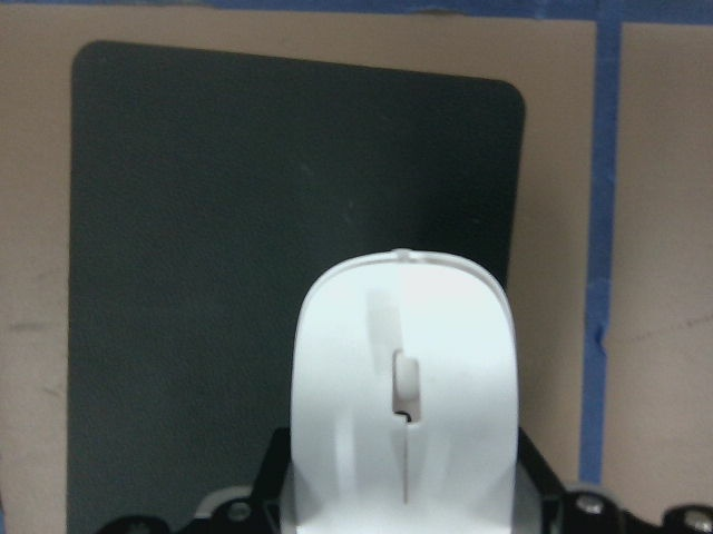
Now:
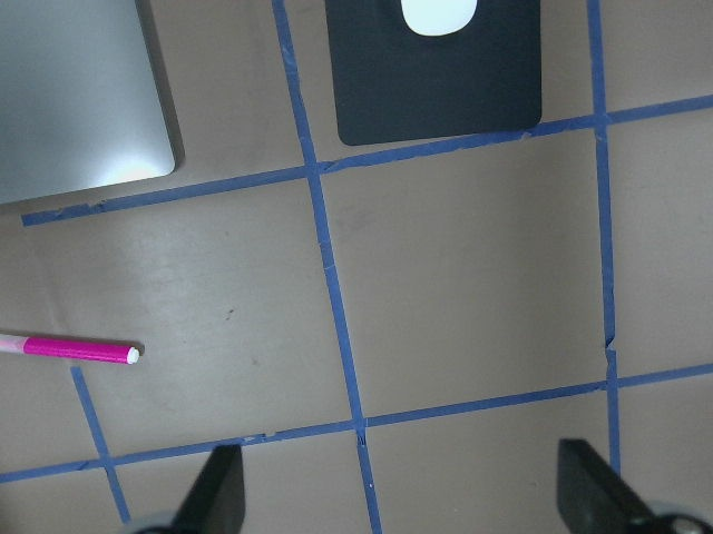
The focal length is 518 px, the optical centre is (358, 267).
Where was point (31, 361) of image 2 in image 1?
out of view
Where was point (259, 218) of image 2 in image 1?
out of view
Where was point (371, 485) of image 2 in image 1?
out of view
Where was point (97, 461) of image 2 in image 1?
out of view
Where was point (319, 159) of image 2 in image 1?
out of view
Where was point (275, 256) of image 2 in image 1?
out of view
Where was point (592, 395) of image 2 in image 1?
out of view
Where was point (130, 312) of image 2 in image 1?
out of view
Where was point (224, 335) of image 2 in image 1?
out of view
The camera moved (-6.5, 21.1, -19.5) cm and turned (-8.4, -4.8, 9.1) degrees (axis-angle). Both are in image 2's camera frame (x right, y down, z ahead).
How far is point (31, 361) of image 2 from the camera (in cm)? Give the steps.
Same point in image 1: out of view, so can't triangulate
Depth ≈ 47.6 cm
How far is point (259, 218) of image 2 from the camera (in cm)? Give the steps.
Same point in image 1: out of view, so can't triangulate
Depth ≈ 44.4 cm
